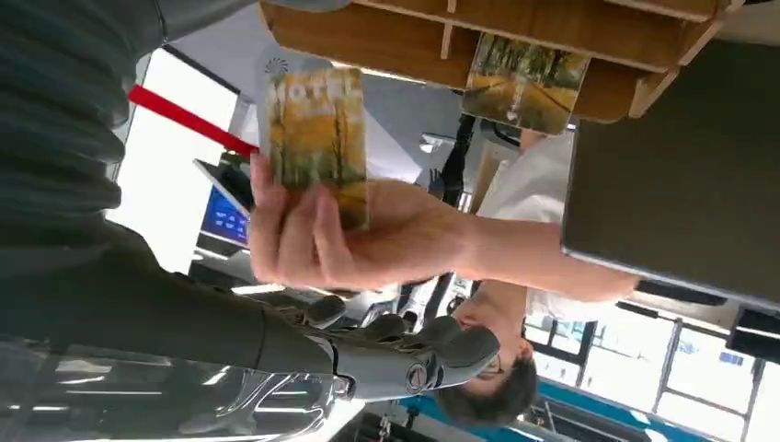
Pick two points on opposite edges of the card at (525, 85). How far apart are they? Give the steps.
Real size: about 5.3 cm
Edge pixels: (470, 71), (576, 98)
Apparent size = sqrt((576 - 470)^2 + (98 - 71)^2) = 109 px
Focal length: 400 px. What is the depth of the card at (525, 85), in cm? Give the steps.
Depth = focal length * real size / apparent size = 400 * 5.3 / 109 = 19.4 cm
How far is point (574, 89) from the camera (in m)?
0.192
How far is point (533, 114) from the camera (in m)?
0.199
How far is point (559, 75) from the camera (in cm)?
19.2
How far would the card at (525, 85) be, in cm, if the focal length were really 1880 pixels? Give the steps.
Depth = focal length * real size / apparent size = 1880 * 5.3 / 109 = 91.4 cm
